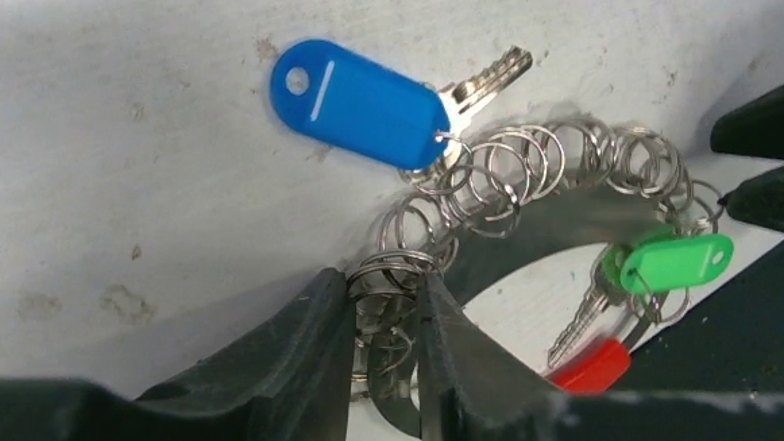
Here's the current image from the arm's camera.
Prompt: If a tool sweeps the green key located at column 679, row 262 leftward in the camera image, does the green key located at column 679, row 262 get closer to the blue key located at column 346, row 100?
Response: yes

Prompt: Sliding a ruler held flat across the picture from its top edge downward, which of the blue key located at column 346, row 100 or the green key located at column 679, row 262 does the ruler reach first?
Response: the blue key

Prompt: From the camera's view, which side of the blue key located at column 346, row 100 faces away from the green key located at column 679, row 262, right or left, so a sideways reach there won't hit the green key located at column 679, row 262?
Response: left

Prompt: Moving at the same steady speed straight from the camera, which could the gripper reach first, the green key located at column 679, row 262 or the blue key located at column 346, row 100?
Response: the blue key

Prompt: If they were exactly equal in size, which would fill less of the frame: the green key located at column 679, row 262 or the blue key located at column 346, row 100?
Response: the green key

